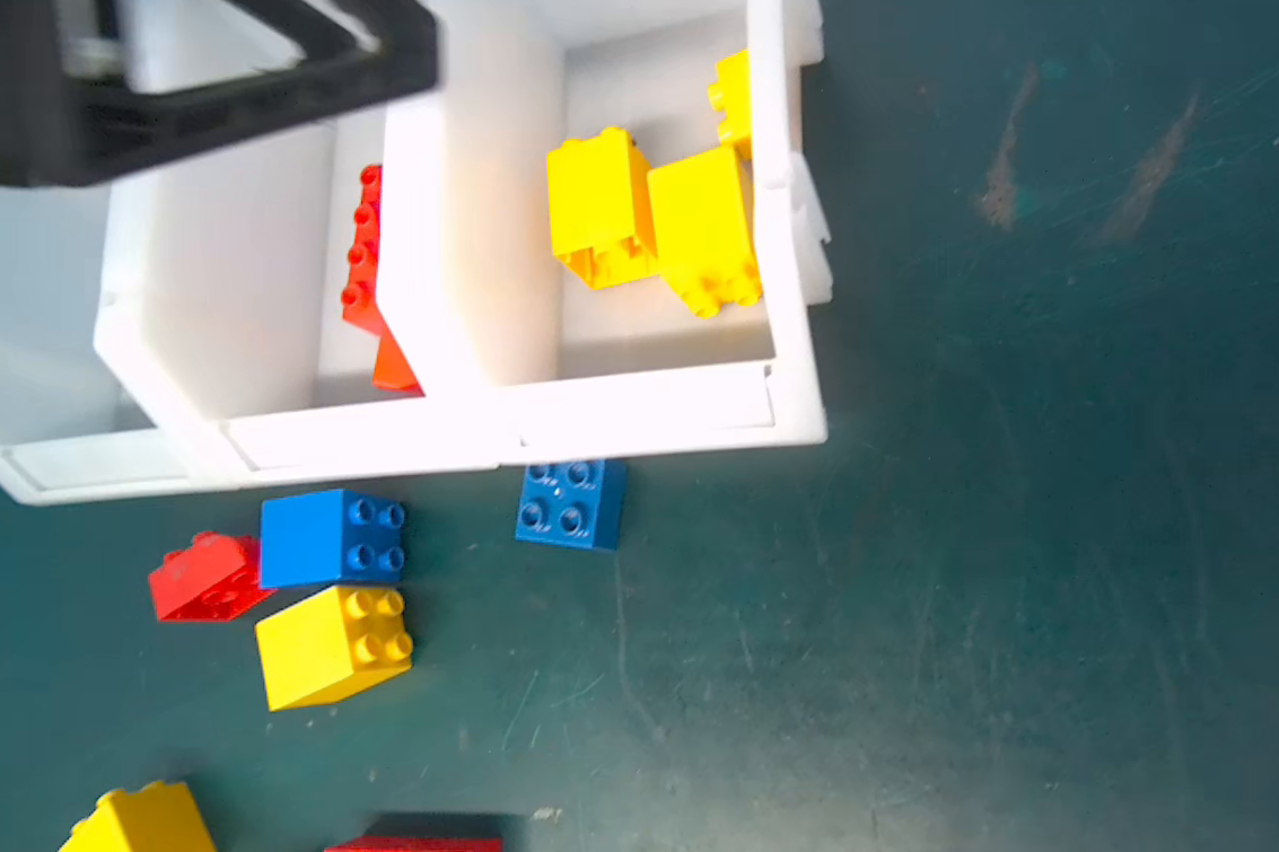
Question: In the robot's view, is the small blue square brick at [332, 535] narrower than 4.6 cm? Answer yes or no.
Answer: yes

Question: Left or right: in which direction does the small blue square brick at [332, 535] need to move to be horizontally centred, with the camera kept still?
Answer: right

